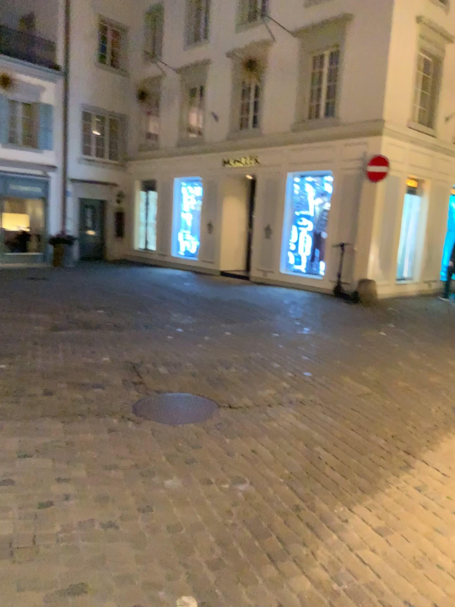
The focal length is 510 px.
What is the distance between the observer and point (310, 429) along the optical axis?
394 cm

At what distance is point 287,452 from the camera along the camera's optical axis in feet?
11.5

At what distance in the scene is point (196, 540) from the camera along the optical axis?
95.6 inches

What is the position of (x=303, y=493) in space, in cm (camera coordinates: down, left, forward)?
(114, -44, 294)

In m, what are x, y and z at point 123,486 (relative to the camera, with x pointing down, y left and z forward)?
(1.08, 0.59, 2.91)

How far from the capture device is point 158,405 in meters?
4.34

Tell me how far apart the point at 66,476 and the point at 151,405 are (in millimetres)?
1372

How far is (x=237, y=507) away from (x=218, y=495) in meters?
0.16

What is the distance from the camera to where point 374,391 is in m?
4.87

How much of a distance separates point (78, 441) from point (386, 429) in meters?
2.32

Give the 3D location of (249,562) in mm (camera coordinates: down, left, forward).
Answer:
(1198, -101, 2297)

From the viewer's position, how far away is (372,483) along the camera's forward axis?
3092mm

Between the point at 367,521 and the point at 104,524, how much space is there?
1356 millimetres

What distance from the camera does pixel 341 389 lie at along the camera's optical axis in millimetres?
4930

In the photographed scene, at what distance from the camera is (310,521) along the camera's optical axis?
8.68ft

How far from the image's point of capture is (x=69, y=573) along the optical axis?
7.11ft
